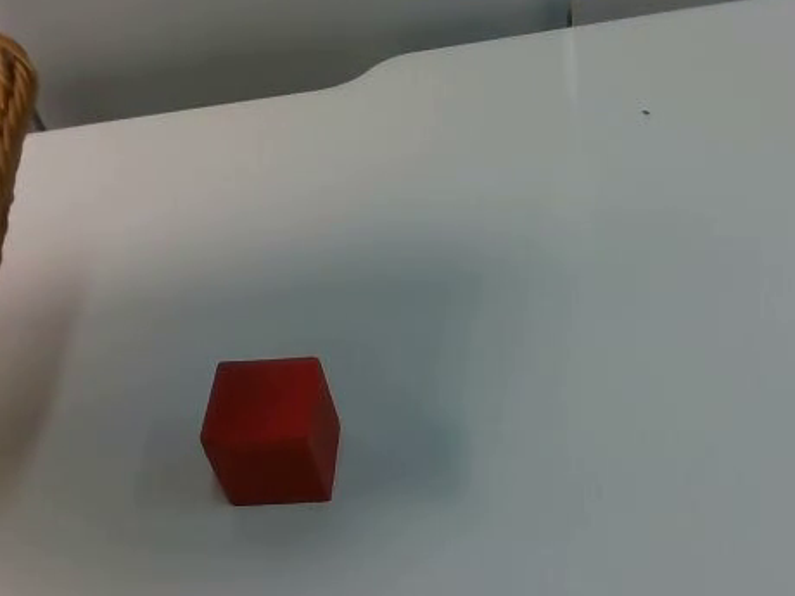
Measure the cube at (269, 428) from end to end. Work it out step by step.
True span ≈ 6.9 cm
Opposite edges: (267, 359), (273, 504)
Span in the image = √((273 − 267)² + (504 − 359)²) = 145 px
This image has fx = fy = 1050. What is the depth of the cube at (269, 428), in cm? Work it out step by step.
Depth = focal length × true span / span in the image = 1050 × 6.9 / 145 = 50.0 cm
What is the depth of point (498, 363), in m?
0.548
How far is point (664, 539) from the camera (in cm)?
46.5
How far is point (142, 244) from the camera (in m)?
0.652
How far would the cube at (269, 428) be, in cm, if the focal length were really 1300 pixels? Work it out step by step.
Depth = focal length × true span / span in the image = 1300 × 6.9 / 145 = 61.9 cm
